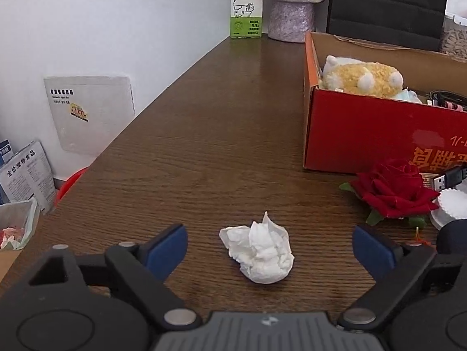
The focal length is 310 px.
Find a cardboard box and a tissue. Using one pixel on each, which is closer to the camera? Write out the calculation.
Cardboard box: pixel (349, 133), depth ≈ 22.6 cm
Tissue: pixel (260, 248), depth ≈ 15.8 cm
Depths: 15.8 < 22.6
Answer: tissue
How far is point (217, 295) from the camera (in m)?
0.153
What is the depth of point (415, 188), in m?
0.187
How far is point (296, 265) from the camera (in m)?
0.173
